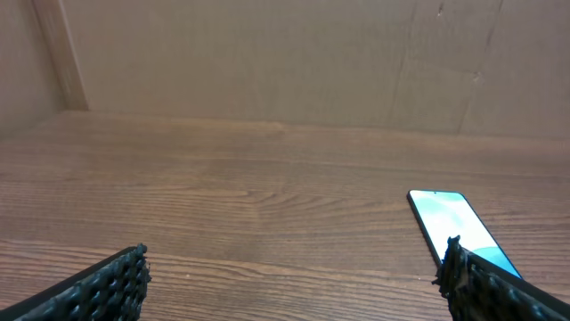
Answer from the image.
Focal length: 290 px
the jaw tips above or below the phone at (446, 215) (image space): Below.
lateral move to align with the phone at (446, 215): Right: 20 centimeters.
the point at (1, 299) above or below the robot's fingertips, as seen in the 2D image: Below.
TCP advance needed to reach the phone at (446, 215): 23 centimeters.
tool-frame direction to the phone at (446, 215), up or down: Down.
